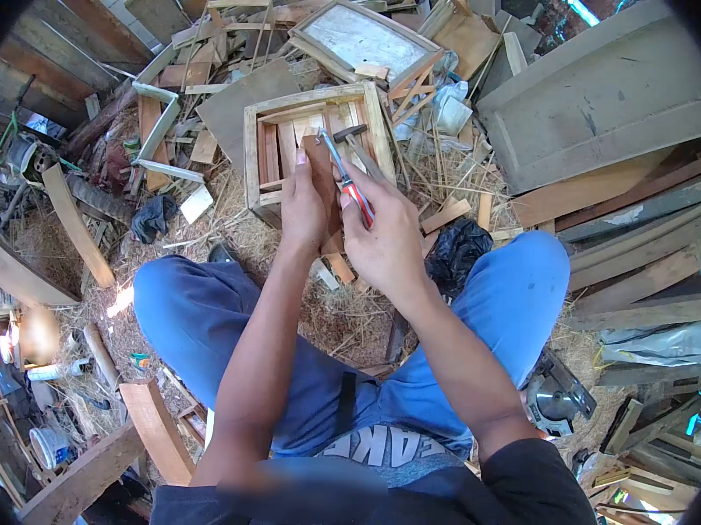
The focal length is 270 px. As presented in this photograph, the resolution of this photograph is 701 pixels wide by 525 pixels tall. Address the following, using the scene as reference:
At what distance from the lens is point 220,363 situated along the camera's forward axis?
0.988 ft

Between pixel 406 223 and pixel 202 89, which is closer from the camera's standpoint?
pixel 406 223

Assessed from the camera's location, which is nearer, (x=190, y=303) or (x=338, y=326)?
(x=190, y=303)

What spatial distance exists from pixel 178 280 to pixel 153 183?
2.497 feet

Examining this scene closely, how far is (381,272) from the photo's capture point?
0.26m

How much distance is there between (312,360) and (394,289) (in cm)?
26.6

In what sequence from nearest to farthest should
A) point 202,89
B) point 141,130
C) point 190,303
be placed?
point 190,303 → point 202,89 → point 141,130

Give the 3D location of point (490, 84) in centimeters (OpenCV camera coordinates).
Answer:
(50.1, -64.2, 71.4)

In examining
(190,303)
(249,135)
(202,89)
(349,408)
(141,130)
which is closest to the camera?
(190,303)

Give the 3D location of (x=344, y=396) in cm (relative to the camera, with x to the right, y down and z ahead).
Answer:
(-1.0, 22.9, 42.2)

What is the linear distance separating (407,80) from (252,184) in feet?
1.39

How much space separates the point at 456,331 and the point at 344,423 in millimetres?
249

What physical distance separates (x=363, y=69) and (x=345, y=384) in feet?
2.26

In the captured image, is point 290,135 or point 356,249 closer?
point 356,249

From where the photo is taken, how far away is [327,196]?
31.9 cm

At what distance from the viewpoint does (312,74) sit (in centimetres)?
77.9

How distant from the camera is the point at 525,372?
312 millimetres

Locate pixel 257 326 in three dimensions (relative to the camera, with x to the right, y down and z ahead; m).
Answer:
(-0.106, 0.073, 0.290)

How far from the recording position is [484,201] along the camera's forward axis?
2.400 feet

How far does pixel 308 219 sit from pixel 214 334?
18.9 cm

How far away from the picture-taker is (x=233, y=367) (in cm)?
27.8

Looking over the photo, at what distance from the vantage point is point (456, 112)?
28.33 inches

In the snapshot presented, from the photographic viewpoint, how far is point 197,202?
2.576ft
